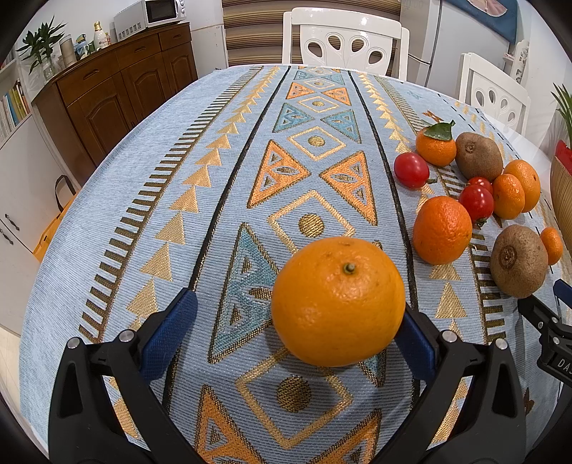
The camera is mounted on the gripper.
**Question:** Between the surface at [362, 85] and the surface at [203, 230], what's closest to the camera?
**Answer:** surface at [203, 230]

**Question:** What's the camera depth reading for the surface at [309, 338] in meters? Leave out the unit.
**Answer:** 0.068

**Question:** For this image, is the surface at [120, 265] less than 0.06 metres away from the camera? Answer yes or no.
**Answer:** no

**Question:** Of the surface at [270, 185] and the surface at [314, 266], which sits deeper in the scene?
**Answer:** surface at [270, 185]

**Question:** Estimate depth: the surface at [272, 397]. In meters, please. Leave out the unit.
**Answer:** 0.083

